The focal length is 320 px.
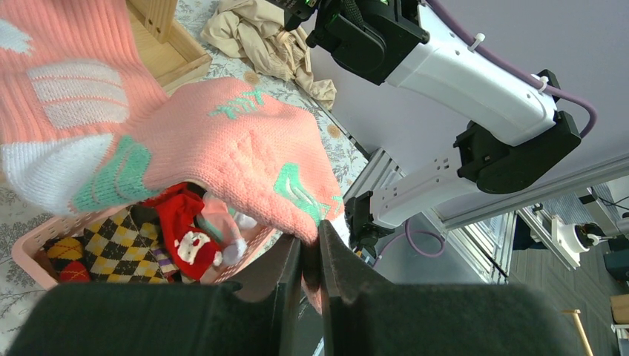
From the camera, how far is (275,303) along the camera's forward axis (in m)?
0.061

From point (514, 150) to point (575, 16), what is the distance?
37.8cm

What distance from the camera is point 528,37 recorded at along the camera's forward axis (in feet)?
1.927

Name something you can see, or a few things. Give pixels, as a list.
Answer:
- pink sock (222, 141)

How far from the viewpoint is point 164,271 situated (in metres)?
0.448

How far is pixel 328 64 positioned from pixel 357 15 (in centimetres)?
62.2

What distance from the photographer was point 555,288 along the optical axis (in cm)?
289.0

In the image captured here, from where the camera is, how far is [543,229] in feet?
4.030

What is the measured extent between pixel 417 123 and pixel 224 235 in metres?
0.566

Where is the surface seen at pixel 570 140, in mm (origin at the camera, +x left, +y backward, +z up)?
(-260, -322, 42)

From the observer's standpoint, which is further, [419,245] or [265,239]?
[419,245]

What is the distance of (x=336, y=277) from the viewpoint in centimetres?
8.0

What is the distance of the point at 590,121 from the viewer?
357mm

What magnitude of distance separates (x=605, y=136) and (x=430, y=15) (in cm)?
57.7

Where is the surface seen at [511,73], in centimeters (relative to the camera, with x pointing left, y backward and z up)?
(-19.2, -31.0, 10.6)

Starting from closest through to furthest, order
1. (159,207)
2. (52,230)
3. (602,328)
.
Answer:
(52,230), (159,207), (602,328)

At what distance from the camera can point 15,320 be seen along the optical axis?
0.379 meters

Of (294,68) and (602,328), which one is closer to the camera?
(294,68)
